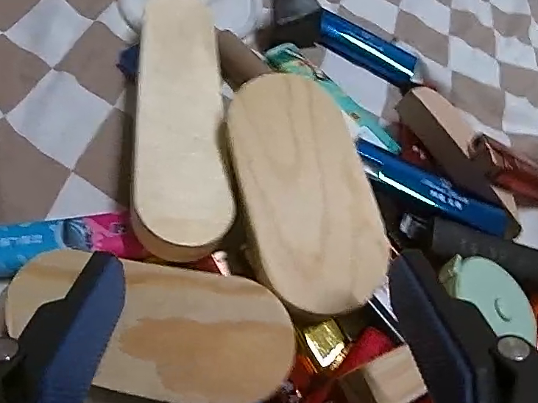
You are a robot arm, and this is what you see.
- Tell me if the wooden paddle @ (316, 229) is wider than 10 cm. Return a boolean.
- False
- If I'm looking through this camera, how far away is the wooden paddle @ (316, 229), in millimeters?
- About 144 mm.
